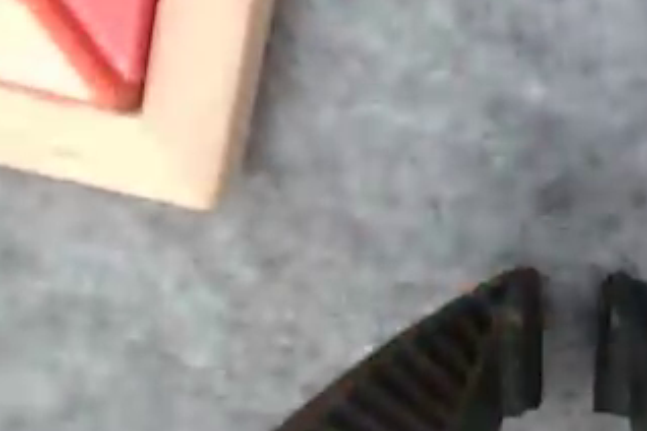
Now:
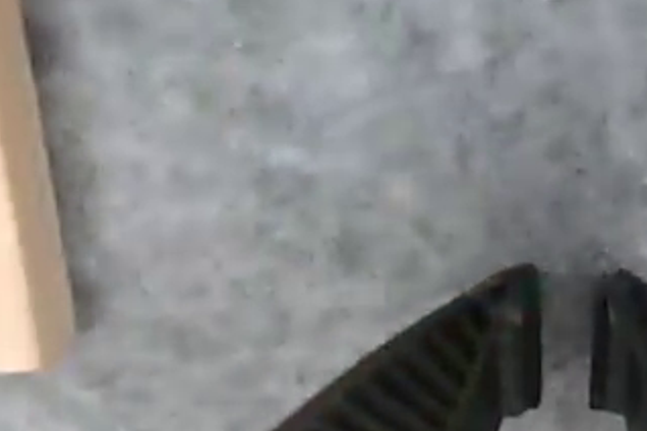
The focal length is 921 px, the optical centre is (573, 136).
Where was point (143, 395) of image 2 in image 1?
[302, 286]
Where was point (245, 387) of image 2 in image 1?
[406, 303]
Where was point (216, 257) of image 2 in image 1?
[421, 170]
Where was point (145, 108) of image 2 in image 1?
[399, 5]
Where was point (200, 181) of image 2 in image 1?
[430, 92]
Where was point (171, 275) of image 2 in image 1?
[370, 177]
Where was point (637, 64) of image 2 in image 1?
out of view
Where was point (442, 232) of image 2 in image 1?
out of view
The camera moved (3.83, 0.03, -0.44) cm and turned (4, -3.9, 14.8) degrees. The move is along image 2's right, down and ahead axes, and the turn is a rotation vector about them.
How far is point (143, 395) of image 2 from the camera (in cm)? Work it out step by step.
Same point in image 1: (302, 286)
Lens distortion: small
With the camera's turn undone = (302, 286) rotated by (-4, 3.9, -14.8) degrees = (420, 406)
Parallax in x = 420 − 143 = 277 px
Pixels from centre = 420 − 573 = -153 px
Depth = (focal length × move right − pixels from centre × move ahead) ÷ parallax = (921 × 3.83 − (-153) × (-0.44)) ÷ 277 = (3527.43 − 67.32) ÷ 277 = 3460.11 ÷ 277 = 12.5 cm
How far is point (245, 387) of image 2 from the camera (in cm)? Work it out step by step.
Same point in image 1: (406, 303)
Lens distortion: small
With the camera's turn undone = (406, 303) rotated by (-4, 3.9, -14.8) degrees = (524, 398)
Parallax in x = 524 − 245 = 279 px
Pixels from centre = 524 − 573 = -49 px
Depth = (focal length × move right − pixels from centre × move ahead) ÷ parallax = (921 × 3.83 − (-49) × (-0.44)) ÷ 279 = (3527.43 − 21.56) ÷ 279 = 3505.87 ÷ 279 = 12.6 cm
